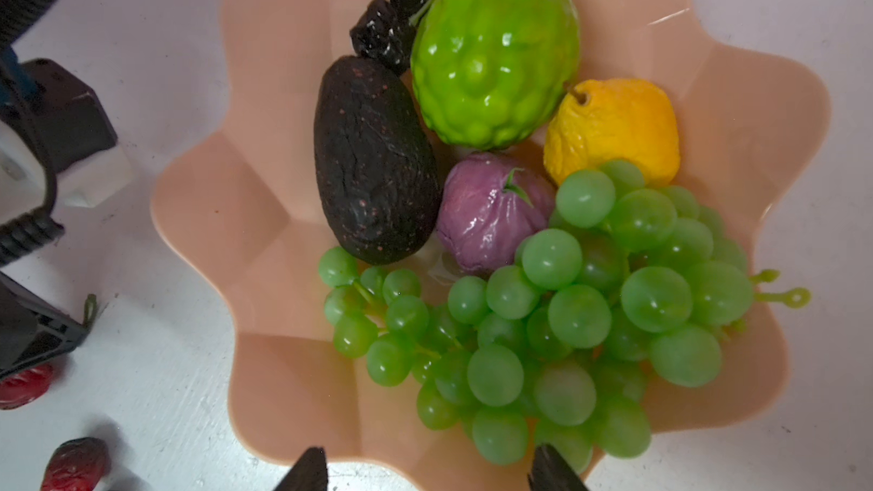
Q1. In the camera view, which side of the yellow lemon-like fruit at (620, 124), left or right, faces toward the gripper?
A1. left

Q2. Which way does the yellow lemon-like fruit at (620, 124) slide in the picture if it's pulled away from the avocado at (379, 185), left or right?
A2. right

